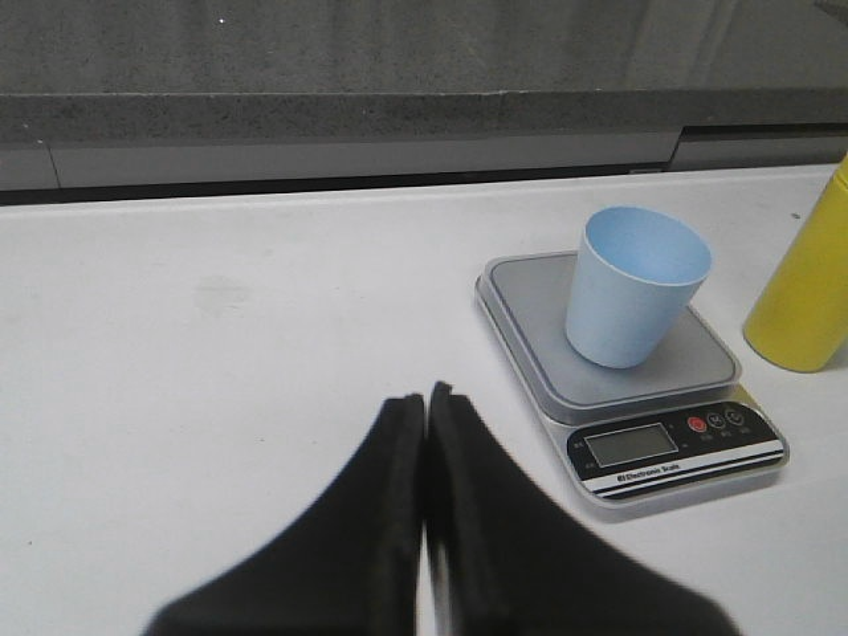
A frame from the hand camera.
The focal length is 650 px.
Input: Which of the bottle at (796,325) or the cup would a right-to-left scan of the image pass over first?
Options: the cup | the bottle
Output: the bottle
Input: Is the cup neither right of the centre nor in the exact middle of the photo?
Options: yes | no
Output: no
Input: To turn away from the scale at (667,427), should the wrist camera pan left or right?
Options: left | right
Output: left
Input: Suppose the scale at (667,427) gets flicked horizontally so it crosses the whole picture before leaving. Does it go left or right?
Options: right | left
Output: left
